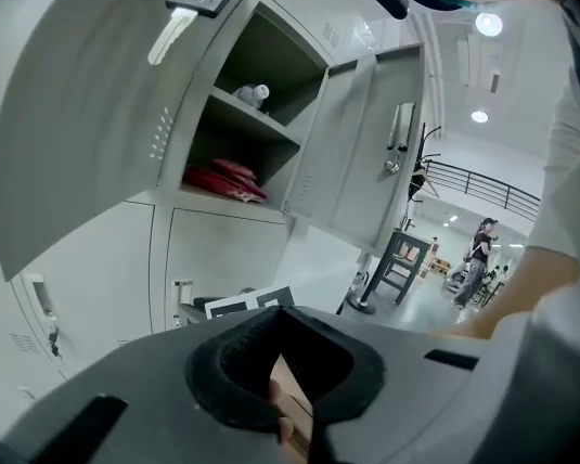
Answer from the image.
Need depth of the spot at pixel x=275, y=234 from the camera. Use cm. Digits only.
41.4
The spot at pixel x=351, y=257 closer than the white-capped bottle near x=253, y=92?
Nope.
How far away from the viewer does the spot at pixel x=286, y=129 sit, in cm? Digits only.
37.9
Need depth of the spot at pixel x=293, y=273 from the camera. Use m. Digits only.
0.464
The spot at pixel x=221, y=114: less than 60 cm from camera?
Yep.
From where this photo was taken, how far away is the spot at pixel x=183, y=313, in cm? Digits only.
20.0
